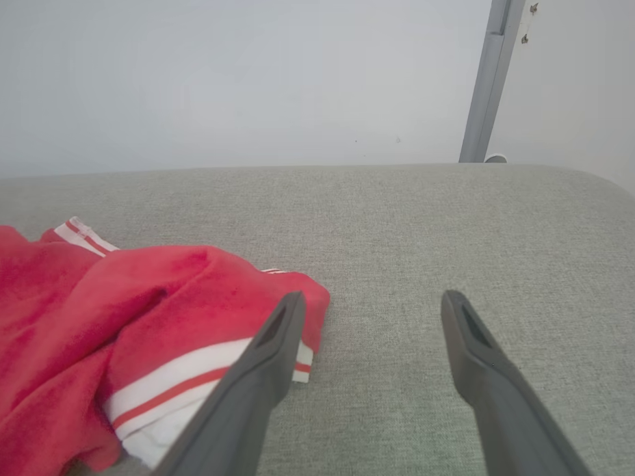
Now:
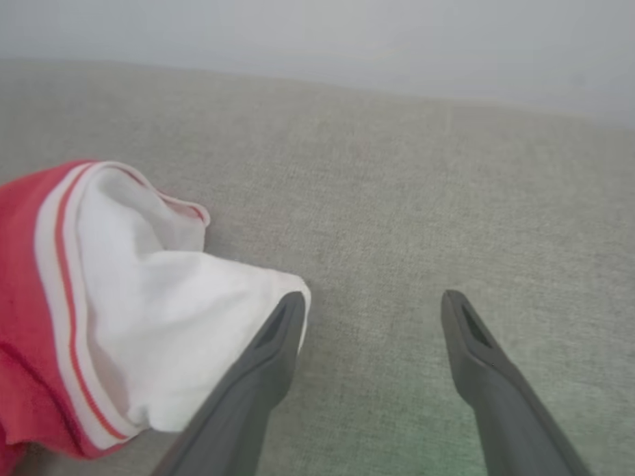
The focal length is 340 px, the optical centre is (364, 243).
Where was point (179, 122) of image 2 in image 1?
[51, 211]
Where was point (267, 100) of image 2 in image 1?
[130, 185]
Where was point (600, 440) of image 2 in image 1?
[366, 350]
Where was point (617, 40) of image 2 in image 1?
[412, 108]
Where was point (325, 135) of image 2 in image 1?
[176, 200]
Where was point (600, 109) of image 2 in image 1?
[423, 158]
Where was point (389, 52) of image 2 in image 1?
[249, 142]
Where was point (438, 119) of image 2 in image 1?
[270, 177]
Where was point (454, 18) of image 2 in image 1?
[292, 111]
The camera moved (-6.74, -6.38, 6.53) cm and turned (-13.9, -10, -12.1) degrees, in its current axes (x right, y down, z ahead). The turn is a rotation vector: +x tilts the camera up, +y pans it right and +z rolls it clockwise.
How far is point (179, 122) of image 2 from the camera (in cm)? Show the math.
Match in image 1: (51, 211)
Lens distortion: too large to triangulate
Depth by eye: about 23.8 cm
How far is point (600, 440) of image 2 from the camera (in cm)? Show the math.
Match in image 1: (366, 350)
Lens distortion: too large to triangulate
Depth by eye: about 13.2 cm
